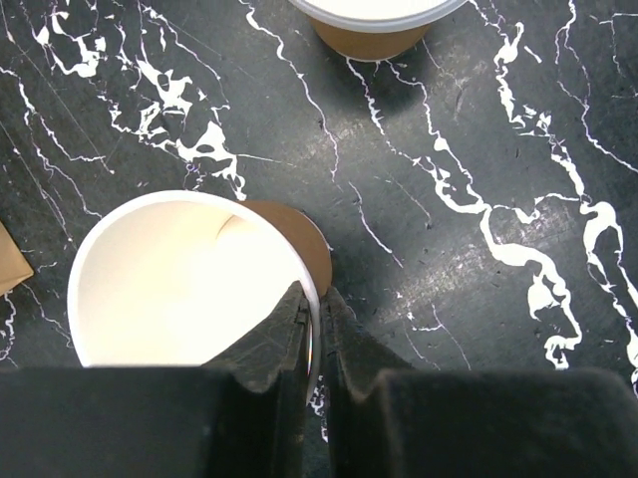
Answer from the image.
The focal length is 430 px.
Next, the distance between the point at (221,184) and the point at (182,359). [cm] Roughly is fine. 10 cm.
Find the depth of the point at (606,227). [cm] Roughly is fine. 22 cm.
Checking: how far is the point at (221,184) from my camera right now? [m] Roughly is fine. 0.24 m.
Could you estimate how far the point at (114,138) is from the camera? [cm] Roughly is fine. 24 cm.
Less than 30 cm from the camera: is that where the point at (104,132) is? Yes.
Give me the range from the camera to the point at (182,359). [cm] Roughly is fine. 17 cm.
